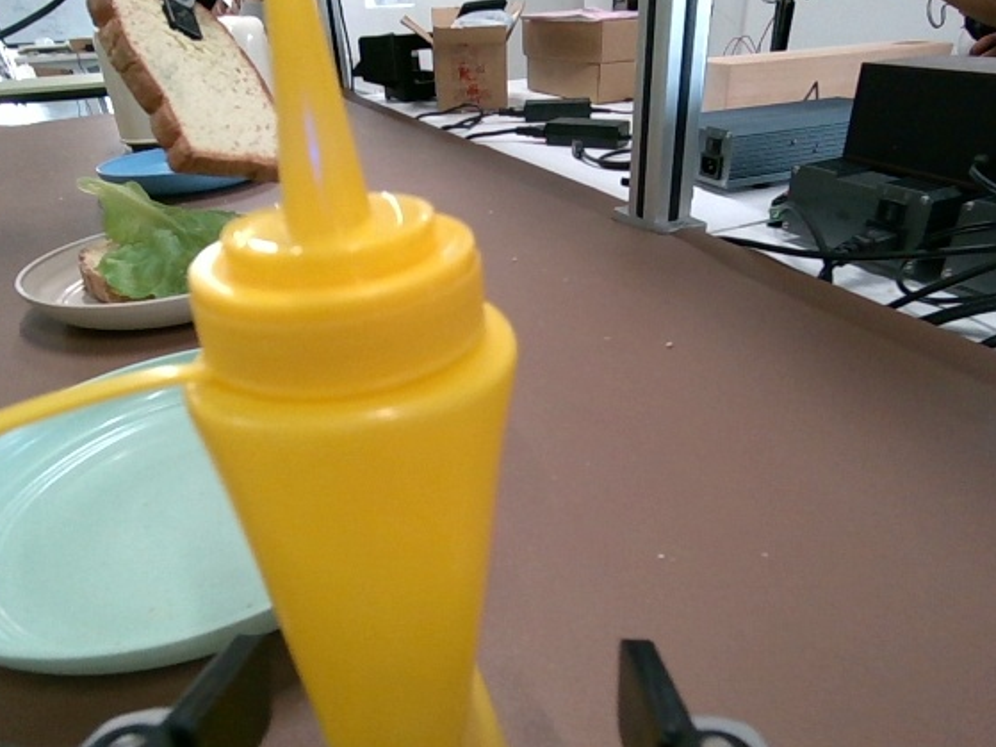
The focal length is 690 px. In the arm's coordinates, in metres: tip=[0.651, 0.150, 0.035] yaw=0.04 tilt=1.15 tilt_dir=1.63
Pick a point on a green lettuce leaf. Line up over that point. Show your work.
Green lettuce leaf: at (159, 238)
Where the gripper would land: (460, 744)
Gap right in the picture ≈ -0.208 m
Gap up in the picture ≈ 0.350 m
Picture right, in the arm's axes = (cos(yaw), sin(yaw)) = (cos(0.04), sin(0.04)) = (0.999, 0.040)
Picture up, in the arm's axes = (-sin(yaw), cos(yaw)) = (-0.040, 0.999)
Move = gap right × picture right + gap up × picture up = -0.208 × (0.999, 0.040) + 0.350 × (-0.040, 0.999) = (-0.222, 0.341) m
New position = tip + move = (0.651, 0.150) + (-0.222, 0.341) = (0.429, 0.491) m
Distance to move = √((-0.222)² + 0.341²) = 0.407 m
Lined up before the move (within 0.02 m)? 0.407 ≥ 0.02, so no
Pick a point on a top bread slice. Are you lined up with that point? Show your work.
Top bread slice: at (202, 93)
Where the gripper would land: (460, 744)
Gap right in the picture ≈ -0.162 m
Gap up in the picture ≈ 0.364 m
Picture right, in the arm's axes = (cos(yaw), sin(yaw)) = (cos(0.04), sin(0.04)) = (0.999, 0.040)
Picture up, in the arm's axes = (-sin(yaw), cos(yaw)) = (-0.040, 0.999)
Move = gap right × picture right + gap up × picture up = -0.162 × (0.999, 0.040) + 0.364 × (-0.040, 0.999) = (-0.176, 0.357) m
New position = tip + move = (0.651, 0.150) + (-0.176, 0.357) = (0.475, 0.507) m
Distance to move = √((-0.176)² + 0.357²) = 0.398 m
Lined up (within 0.02 m)? 0.398 ≥ 0.02, so no
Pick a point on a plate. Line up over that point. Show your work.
Plate: at (84, 549)
Where the gripper would land: (460, 744)
Gap right in the picture ≈ -0.142 m
Gap up in the picture ≈ 0.084 m
Picture right, in the arm's axes = (cos(yaw), sin(yaw)) = (cos(0.04), sin(0.04)) = (0.999, 0.040)
Picture up, in the arm's axes = (-sin(yaw), cos(yaw)) = (-0.040, 0.999)
Move = gap right × picture right + gap up × picture up = -0.142 × (0.999, 0.040) + 0.084 × (-0.040, 0.999) = (-0.145, 0.078) m
New position = tip + move = (0.651, 0.150) + (-0.145, 0.078) = (0.506, 0.228) m
Distance to move = √((-0.145)² + 0.078²) = 0.165 m
Lined up before the move (within 0.02 m)? 0.165 ≥ 0.02, so no
